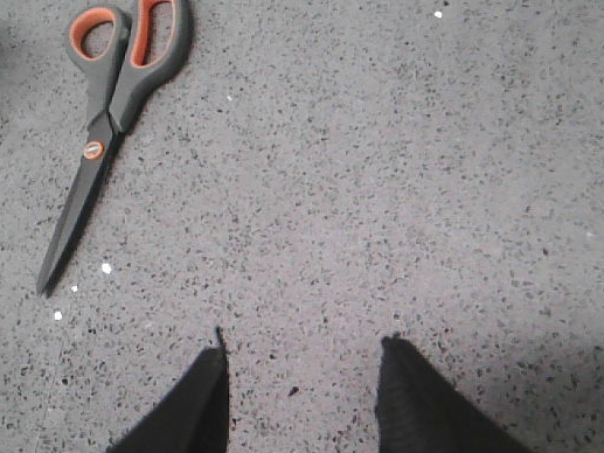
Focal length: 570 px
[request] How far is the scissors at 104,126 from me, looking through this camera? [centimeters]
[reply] 31.4
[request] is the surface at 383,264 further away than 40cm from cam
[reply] no
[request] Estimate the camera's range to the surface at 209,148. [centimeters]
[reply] 30.2
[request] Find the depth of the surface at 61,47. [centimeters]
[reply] 36.4
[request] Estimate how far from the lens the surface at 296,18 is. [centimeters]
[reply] 33.2
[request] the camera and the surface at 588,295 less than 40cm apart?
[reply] yes
